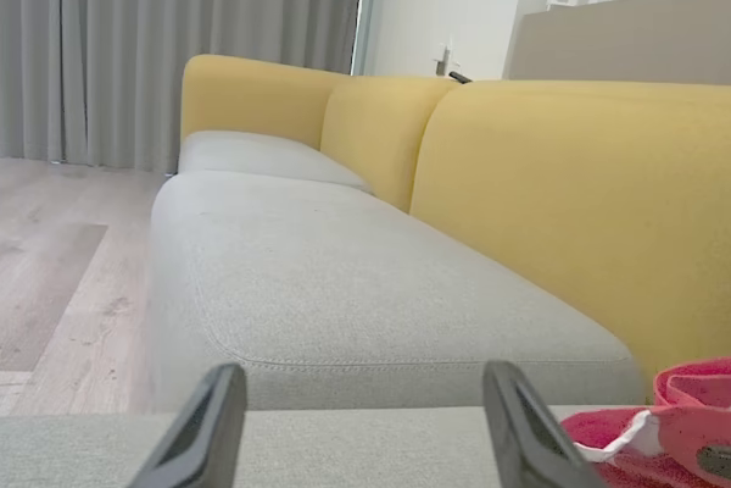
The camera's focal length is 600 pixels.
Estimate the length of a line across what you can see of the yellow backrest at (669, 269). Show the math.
Real span ≈ 39.6 cm
Edges: (646, 375), (711, 87)
Span in the image = sqrt((711 - 646)^2 + (375 - 87)^2) = 295 px
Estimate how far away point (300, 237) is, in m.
0.887
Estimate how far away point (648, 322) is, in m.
0.799
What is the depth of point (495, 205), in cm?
121.9
